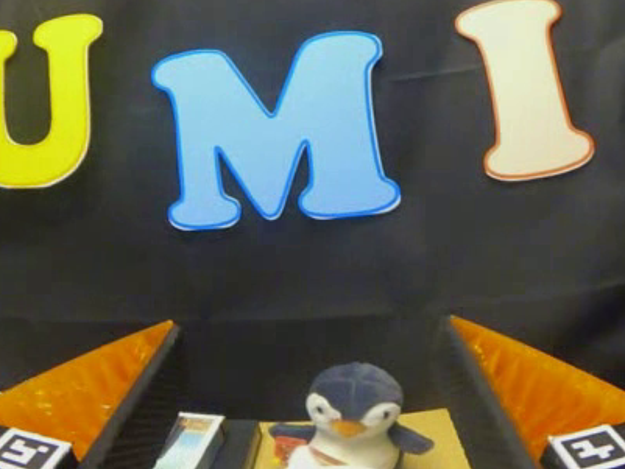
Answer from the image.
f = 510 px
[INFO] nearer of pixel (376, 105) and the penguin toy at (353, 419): the penguin toy at (353, 419)
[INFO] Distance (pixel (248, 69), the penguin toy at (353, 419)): 56.2 centimetres
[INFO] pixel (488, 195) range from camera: 70.4 centimetres
